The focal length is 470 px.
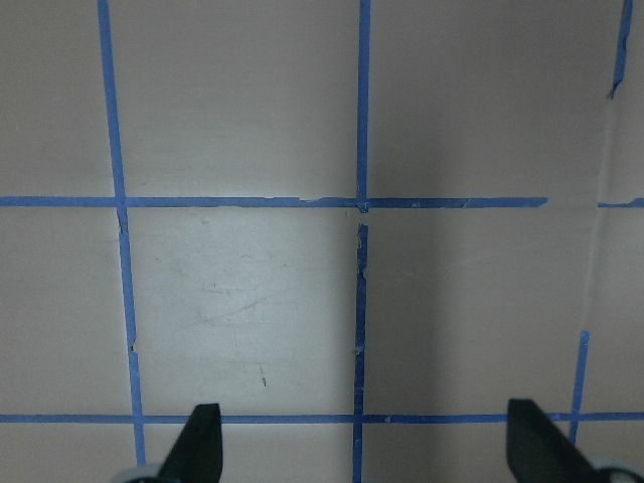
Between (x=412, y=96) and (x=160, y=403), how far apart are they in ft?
1.369

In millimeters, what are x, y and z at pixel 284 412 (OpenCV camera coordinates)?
(-45, 186, 515)

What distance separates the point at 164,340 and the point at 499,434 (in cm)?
38.4

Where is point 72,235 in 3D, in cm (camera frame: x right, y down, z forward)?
(-25.6, -0.8, 47.4)

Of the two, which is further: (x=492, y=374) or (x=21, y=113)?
(x=492, y=374)

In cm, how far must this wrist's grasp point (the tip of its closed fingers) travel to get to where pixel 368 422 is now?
38.7

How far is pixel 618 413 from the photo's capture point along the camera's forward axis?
52.0 cm

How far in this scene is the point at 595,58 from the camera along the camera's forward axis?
0.446 metres

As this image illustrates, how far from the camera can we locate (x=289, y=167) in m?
0.463

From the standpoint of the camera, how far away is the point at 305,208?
0.471 m

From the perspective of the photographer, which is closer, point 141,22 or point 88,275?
point 141,22

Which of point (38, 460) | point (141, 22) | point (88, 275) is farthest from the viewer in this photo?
point (38, 460)

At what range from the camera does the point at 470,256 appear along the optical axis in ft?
1.583

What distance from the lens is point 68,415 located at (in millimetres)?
514

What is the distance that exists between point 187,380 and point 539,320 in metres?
0.384

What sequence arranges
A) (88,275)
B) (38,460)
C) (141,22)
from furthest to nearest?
1. (38,460)
2. (88,275)
3. (141,22)

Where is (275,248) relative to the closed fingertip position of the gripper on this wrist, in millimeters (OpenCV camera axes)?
(-63, -53, 319)

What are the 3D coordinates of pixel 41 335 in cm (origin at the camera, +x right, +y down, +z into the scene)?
(-30.1, 9.8, 49.5)

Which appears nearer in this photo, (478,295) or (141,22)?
(141,22)

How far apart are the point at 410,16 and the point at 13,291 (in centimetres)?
48.4

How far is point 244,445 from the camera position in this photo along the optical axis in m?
0.522

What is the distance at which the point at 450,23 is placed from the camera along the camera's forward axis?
0.438m

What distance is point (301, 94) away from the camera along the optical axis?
1.474 ft

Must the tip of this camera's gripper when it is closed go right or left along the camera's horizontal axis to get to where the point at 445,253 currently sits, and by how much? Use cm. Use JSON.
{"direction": "right", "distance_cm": 11.2}

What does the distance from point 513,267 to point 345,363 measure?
0.670 feet

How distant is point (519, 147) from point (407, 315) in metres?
0.204

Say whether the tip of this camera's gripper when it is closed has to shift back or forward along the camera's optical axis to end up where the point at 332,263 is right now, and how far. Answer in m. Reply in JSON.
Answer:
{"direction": "forward", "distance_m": 0.322}
